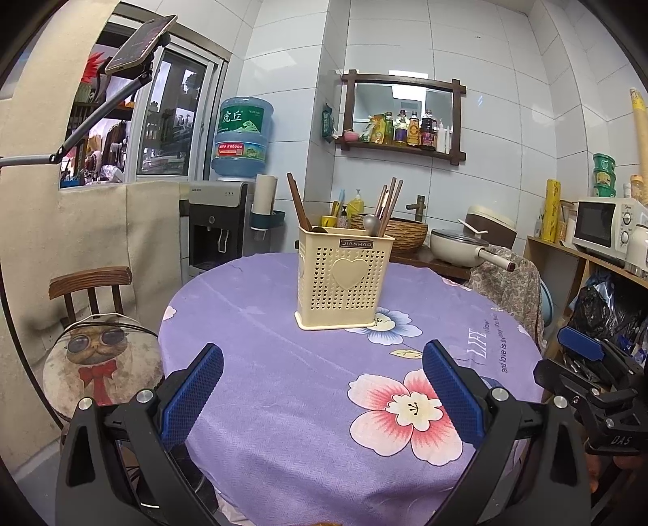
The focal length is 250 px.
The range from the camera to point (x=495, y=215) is 1044 millimeters.
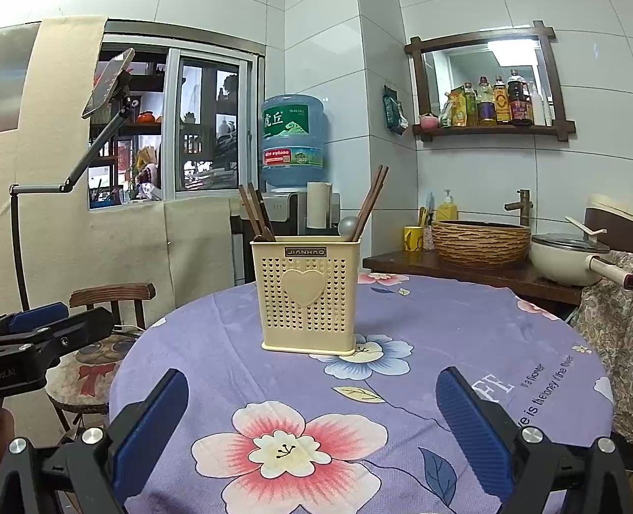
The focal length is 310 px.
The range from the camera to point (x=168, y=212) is 1110 millimeters.
